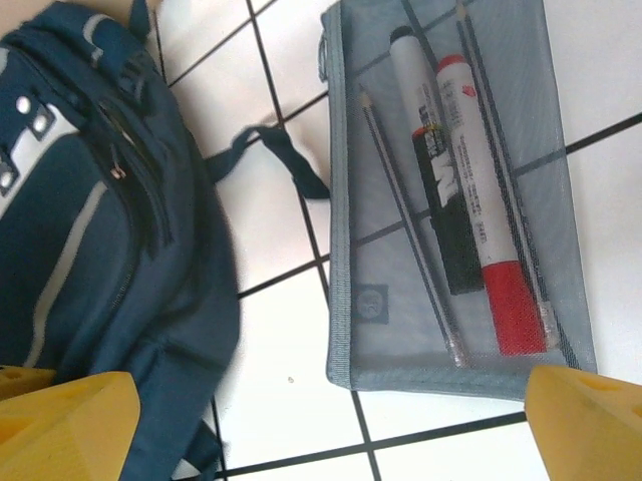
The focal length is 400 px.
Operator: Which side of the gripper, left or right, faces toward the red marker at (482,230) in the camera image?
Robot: Right
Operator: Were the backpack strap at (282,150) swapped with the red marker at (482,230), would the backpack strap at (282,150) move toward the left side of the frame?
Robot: No
